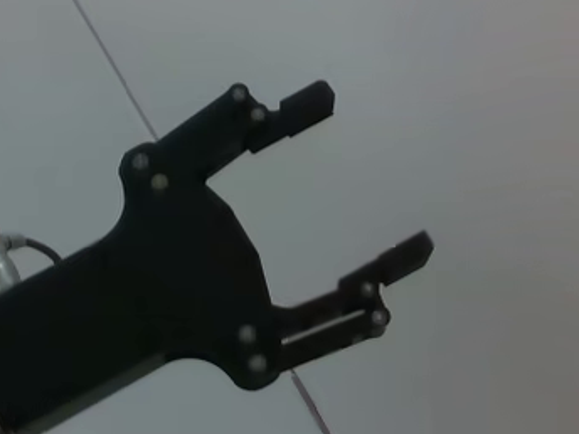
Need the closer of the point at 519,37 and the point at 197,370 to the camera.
The point at 519,37, I think.
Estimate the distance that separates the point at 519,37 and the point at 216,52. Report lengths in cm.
roughly 19.7 centimetres
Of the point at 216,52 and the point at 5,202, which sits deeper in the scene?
The point at 5,202 is deeper.
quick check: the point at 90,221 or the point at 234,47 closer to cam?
I'd say the point at 234,47.
